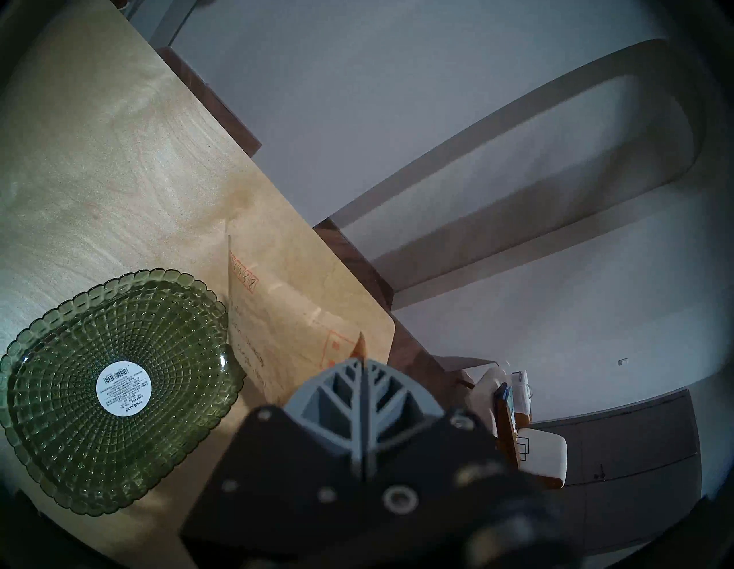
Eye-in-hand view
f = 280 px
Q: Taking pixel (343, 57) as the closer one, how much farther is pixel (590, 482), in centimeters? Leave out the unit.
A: 89
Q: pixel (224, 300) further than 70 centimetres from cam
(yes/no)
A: no
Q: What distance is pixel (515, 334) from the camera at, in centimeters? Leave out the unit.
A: 180
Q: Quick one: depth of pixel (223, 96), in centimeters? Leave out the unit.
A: 131
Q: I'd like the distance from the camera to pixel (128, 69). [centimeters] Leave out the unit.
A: 26
